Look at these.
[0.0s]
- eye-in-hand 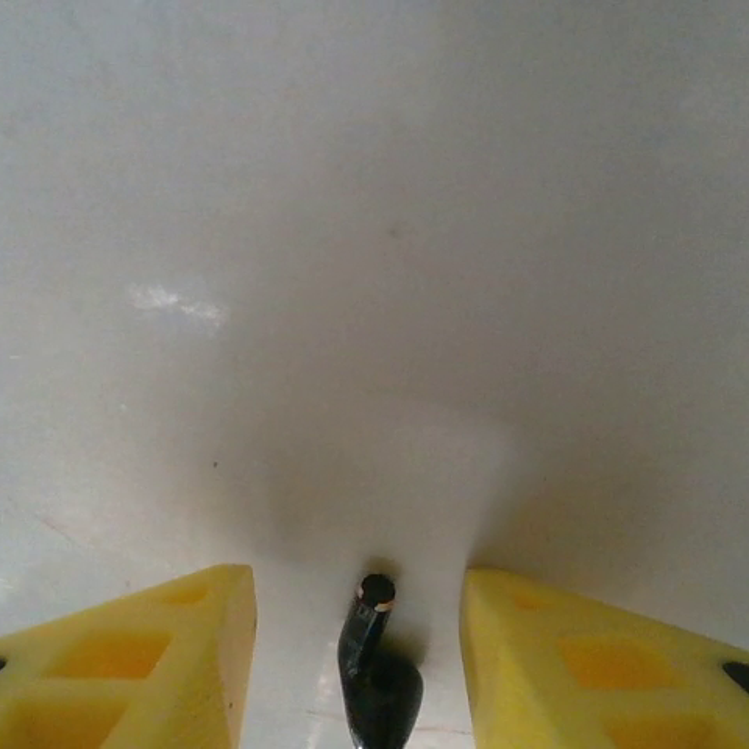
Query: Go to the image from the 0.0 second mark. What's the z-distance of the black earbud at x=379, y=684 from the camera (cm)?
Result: That's 9.8 cm.
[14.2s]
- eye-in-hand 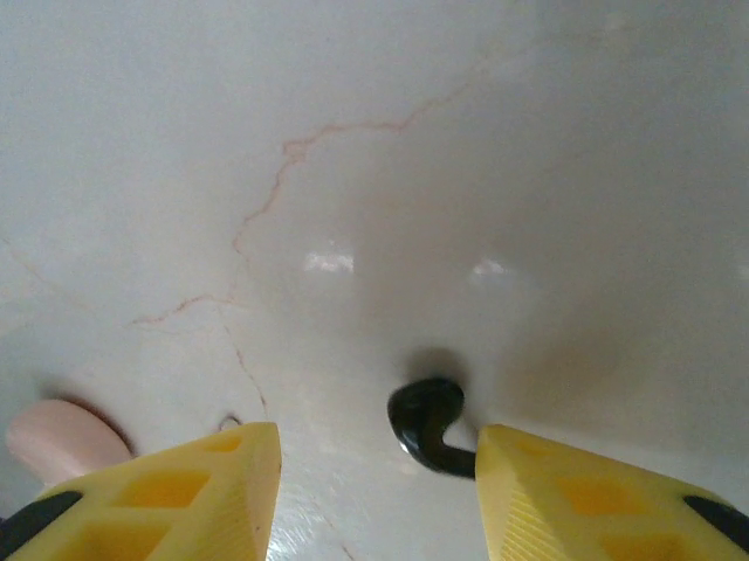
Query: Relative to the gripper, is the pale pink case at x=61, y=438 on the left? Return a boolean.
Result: true
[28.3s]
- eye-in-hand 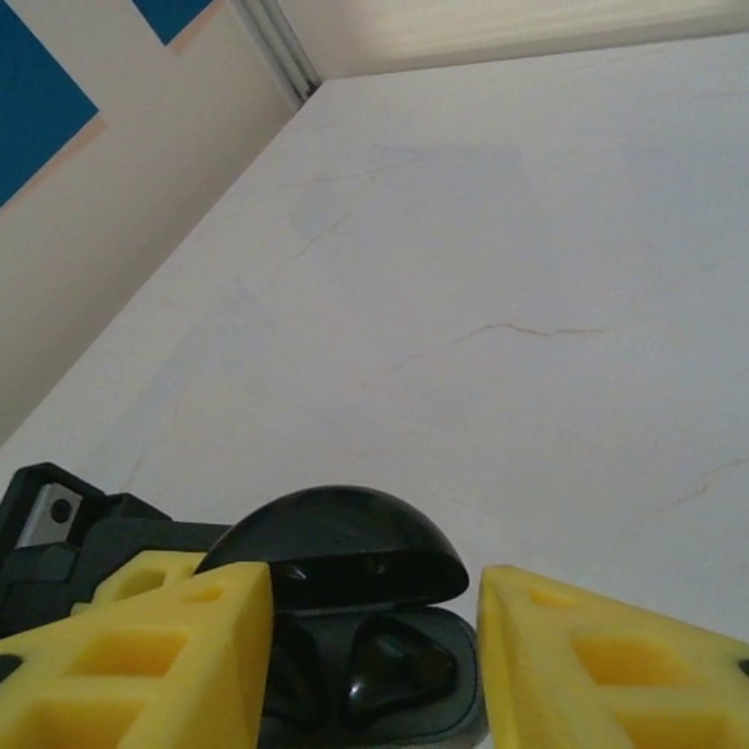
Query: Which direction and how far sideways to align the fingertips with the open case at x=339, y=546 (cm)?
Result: Around 0.5 cm left.
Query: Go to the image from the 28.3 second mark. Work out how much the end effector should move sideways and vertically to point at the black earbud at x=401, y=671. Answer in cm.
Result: 0.4 cm right and 0.7 cm down in the gripper frame.
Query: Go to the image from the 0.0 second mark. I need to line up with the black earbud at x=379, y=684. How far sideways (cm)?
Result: 0.4 cm right, more or less.
